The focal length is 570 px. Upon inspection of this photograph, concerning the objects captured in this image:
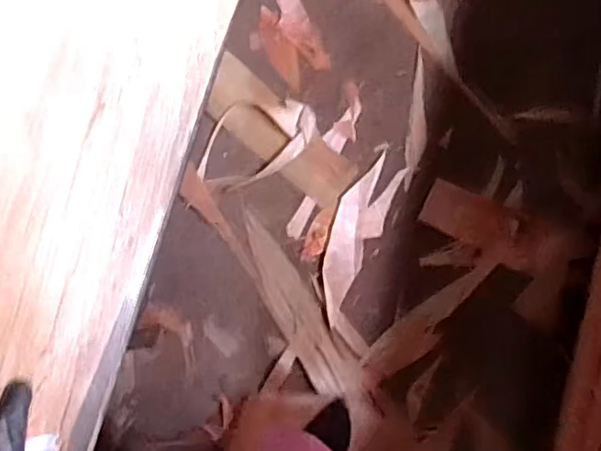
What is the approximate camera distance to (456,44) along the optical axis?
4.006ft

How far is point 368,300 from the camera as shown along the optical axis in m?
1.171

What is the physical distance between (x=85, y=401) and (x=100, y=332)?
58mm

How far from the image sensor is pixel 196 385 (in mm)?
1200

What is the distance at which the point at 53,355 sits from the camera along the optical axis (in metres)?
0.483

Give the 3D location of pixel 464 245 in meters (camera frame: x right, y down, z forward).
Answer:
(0.335, 0.041, 1.177)

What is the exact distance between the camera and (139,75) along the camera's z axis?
498mm

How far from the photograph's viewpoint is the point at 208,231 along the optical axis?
1.225 meters

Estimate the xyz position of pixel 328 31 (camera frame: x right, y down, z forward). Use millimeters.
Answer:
(60, -422, 1249)

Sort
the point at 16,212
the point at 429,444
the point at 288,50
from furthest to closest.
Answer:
the point at 288,50 > the point at 429,444 > the point at 16,212

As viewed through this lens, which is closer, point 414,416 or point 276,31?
point 414,416

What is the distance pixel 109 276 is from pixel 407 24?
0.968 m

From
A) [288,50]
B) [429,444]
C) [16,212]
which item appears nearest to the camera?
[16,212]

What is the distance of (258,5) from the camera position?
1.267 metres

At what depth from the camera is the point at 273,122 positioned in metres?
1.230

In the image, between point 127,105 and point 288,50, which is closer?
point 127,105

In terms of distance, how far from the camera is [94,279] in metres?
0.488

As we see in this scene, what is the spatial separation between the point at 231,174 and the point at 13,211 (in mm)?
753

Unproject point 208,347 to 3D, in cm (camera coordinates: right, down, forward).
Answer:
(-19.5, 26.0, 121.1)

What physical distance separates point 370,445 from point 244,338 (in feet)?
1.078

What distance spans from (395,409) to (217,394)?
36.7 centimetres

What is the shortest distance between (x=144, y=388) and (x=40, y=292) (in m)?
0.783
